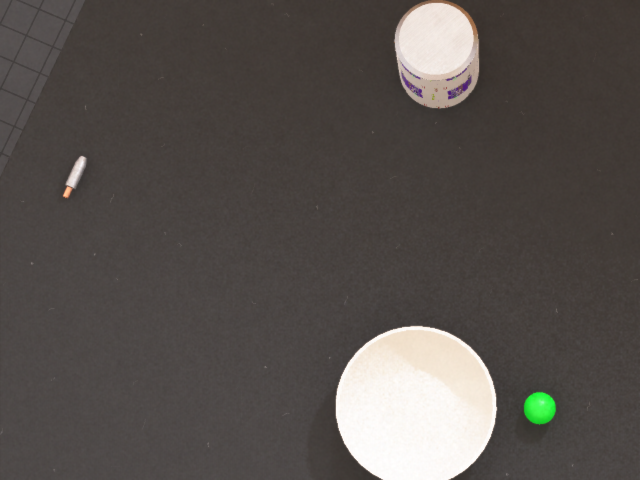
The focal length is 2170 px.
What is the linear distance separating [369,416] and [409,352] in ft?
0.224

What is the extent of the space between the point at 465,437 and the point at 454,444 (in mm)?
12

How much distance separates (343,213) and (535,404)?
0.253 metres

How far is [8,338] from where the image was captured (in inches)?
79.46

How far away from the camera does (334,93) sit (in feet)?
6.684

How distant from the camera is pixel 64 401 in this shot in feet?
6.572

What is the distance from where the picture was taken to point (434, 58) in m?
1.922

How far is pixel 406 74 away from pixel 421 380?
0.911 feet

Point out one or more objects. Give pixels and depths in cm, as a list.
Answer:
- plug (75,175): 203.2 cm
- ball (539,408): 193.9 cm

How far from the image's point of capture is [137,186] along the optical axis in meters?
2.036

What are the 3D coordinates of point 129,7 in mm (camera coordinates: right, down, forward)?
(-181, -221, 2069)

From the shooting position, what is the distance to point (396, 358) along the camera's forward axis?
197.3cm

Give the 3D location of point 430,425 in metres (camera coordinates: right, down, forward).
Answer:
(0.100, 0.168, 1.969)

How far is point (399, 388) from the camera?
6.486ft

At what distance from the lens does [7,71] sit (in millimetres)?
2804
